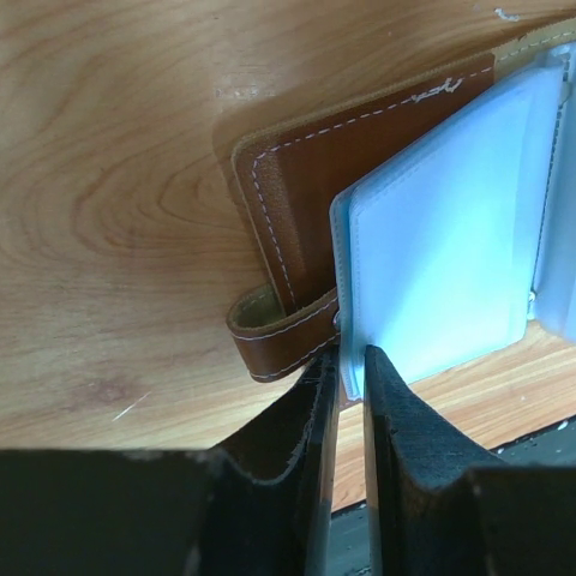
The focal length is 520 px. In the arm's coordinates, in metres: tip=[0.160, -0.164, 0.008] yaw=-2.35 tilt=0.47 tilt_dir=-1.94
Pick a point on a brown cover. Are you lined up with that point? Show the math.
Brown cover: pixel (301, 161)
Spot straight below the gripper: (342, 341)
Offset right in the picture ≈ -0.012 m
Offset up in the picture ≈ 0.062 m
Picture right, in the arm's axes = (cos(yaw), sin(yaw)) = (cos(-2.35), sin(-2.35)) = (-0.703, -0.711)
Picture up, in the arm's axes = (-sin(yaw), cos(yaw)) = (0.711, -0.703)
Move = offset right · picture right + offset up · picture up = -0.012 · (-0.703, -0.711) + 0.062 · (0.711, -0.703) = (0.053, -0.035) m
Goal = tip + move = (0.160, -0.164) + (0.053, -0.035) = (0.213, -0.199) m
Length of the move = √(0.053² + (-0.035)²) = 0.064 m
Lined up (within 0.02 m)? 0.064 ≥ 0.02, so no
